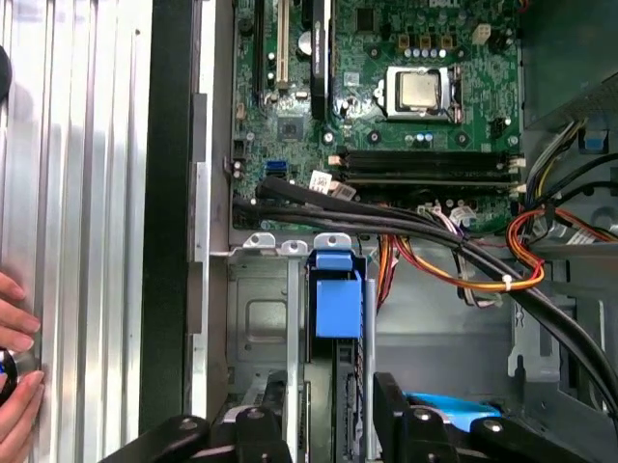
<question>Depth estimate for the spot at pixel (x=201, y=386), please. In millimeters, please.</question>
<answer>Around 167 mm.</answer>
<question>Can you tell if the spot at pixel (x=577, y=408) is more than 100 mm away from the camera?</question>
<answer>yes</answer>
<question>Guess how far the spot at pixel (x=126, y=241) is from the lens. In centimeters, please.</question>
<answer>34.1 cm or so.</answer>
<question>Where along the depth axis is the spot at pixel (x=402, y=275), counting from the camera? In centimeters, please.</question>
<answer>The spot at pixel (x=402, y=275) sits about 33.5 cm away.</answer>
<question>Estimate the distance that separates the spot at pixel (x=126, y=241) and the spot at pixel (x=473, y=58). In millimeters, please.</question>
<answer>My estimate is 346 mm.</answer>
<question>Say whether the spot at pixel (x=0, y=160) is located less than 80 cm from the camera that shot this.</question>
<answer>yes</answer>
